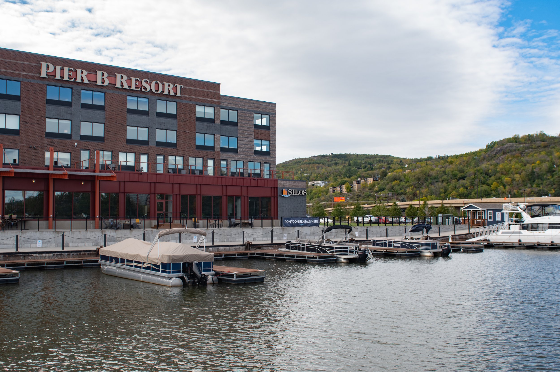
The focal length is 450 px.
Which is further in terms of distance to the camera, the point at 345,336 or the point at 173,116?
the point at 173,116

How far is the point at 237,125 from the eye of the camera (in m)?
55.1

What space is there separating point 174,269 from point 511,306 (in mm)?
16262

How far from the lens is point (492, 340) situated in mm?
14672

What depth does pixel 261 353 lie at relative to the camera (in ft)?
43.9

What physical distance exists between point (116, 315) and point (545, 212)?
51343mm

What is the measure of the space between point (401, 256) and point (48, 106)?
3628cm

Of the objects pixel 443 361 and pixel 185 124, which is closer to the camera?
pixel 443 361

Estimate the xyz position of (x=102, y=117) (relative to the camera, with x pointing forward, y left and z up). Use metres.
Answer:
(46.69, 18.38, 7.09)

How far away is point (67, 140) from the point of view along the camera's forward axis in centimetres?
4472

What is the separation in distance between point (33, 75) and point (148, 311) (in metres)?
34.8

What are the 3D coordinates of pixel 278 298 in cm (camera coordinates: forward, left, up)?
(2106, 6, -524)

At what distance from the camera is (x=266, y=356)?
13.1 metres

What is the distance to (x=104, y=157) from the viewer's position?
1828 inches

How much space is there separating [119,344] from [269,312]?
6.18 meters

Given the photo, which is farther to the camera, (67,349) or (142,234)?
(142,234)

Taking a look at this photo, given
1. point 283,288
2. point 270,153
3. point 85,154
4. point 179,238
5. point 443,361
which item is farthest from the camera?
point 270,153

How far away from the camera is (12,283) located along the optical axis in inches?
928

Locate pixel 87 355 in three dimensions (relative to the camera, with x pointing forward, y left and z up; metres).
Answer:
(13.06, 5.58, -4.92)

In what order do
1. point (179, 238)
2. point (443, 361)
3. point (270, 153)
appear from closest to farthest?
point (443, 361), point (179, 238), point (270, 153)

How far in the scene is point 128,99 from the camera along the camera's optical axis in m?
48.2

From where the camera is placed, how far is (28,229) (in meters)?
38.2

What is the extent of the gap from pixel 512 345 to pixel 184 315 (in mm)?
11551
